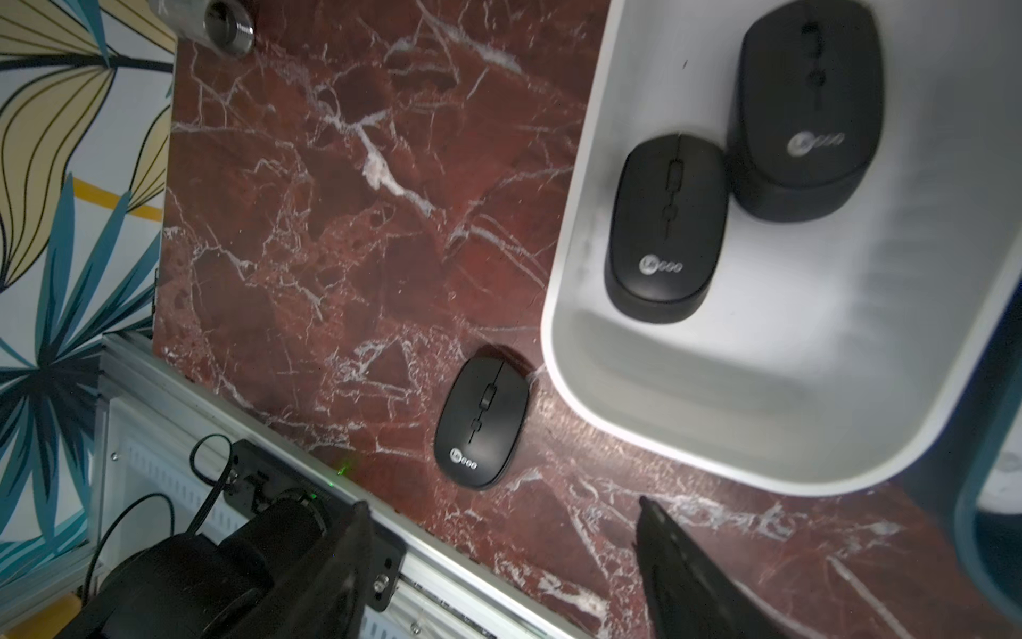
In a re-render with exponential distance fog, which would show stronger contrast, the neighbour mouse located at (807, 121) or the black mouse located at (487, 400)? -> the neighbour mouse
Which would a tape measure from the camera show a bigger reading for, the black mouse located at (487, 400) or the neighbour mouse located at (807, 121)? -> the black mouse
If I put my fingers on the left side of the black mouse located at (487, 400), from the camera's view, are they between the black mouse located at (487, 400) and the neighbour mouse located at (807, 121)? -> no
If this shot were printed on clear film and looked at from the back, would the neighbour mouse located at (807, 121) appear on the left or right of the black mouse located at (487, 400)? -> left
